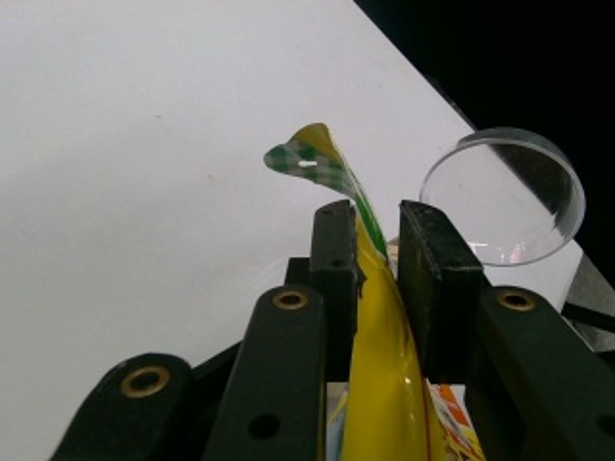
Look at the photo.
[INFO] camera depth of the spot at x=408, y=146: 41.1 centimetres
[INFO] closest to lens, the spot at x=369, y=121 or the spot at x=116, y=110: the spot at x=116, y=110
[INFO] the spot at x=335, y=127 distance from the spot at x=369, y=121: 4.3 centimetres
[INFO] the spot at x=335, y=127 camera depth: 38.1 centimetres
